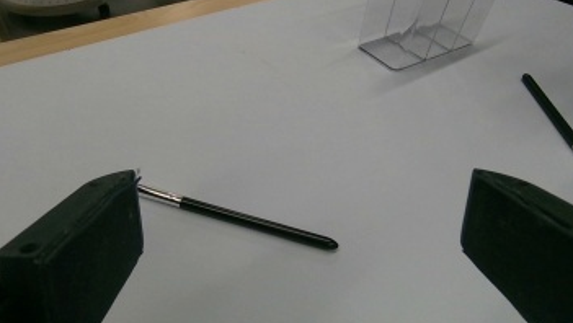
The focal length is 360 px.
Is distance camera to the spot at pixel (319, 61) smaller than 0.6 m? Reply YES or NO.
YES
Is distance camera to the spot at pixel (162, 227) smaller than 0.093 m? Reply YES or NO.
NO
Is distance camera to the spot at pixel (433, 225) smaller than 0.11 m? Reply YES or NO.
NO
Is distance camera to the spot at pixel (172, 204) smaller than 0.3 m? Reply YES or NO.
YES
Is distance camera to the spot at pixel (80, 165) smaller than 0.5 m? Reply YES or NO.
YES
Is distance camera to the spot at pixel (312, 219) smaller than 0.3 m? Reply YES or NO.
YES
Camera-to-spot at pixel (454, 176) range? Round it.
approx. 0.26 m
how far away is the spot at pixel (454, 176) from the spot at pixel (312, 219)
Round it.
approx. 0.11 m
